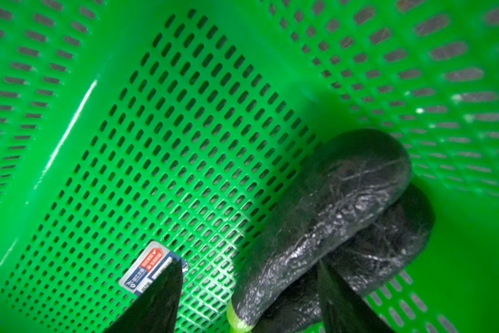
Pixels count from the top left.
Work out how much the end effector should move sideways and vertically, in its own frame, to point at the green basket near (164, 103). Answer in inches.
2.0 to the left; 2.6 up
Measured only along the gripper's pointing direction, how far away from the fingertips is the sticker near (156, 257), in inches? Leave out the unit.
1.4
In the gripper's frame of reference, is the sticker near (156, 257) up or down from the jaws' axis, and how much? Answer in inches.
1.4 down
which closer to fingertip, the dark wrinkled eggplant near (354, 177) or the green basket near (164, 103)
dark wrinkled eggplant
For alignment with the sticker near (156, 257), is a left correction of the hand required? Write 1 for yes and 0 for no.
1
